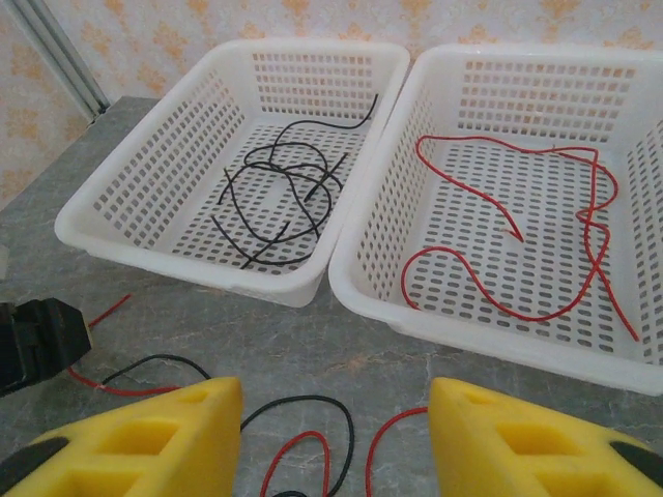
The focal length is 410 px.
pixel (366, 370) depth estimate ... 34.8 cm
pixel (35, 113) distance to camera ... 64.8 cm
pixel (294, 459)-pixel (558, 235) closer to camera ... Pixel (294, 459)
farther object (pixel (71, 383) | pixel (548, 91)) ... Pixel (548, 91)
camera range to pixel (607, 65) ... 40.4 cm
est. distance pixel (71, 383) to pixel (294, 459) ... 23.1 cm
